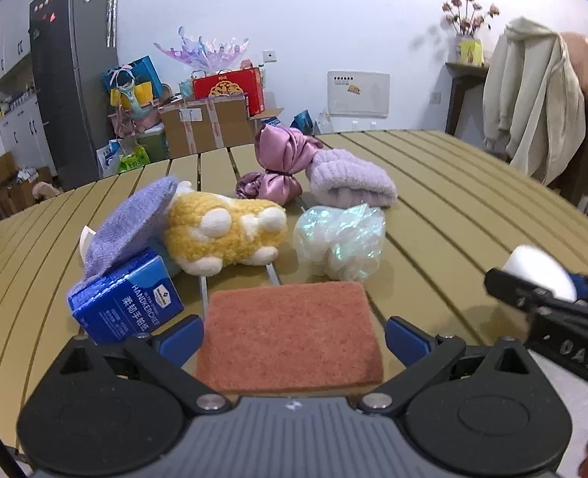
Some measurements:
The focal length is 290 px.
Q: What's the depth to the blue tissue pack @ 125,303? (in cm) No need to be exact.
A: It's roughly 16 centimetres from the lens.
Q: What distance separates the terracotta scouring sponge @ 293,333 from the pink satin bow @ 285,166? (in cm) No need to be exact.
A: It comes to 19 centimetres.
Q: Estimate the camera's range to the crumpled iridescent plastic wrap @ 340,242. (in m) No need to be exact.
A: Looks like 0.19 metres.
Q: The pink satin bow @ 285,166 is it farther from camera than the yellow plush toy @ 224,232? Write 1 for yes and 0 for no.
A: 1
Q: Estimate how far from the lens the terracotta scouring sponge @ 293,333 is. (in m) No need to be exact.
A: 0.15 metres from the camera.
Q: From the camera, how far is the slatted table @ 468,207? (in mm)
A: The depth is 313 millimetres.
